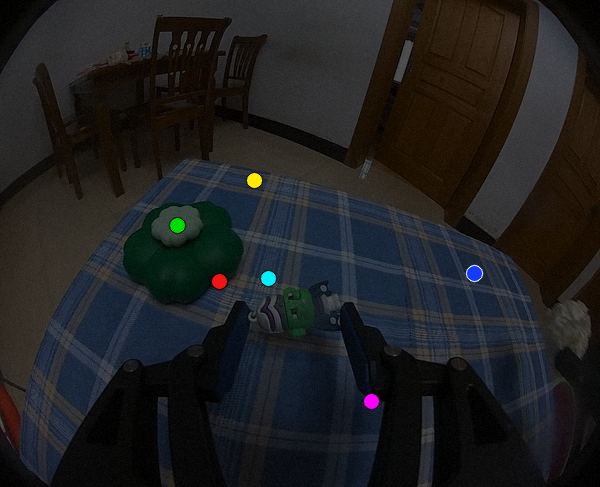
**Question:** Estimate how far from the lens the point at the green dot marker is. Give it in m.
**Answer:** approx. 0.14 metres

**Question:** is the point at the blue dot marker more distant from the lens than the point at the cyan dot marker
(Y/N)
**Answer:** Y

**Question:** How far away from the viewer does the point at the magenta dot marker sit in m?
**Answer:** approx. 0.06 metres

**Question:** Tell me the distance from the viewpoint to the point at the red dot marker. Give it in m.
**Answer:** approx. 0.16 metres

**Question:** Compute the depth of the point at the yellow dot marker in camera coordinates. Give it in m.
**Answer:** approx. 0.26 metres

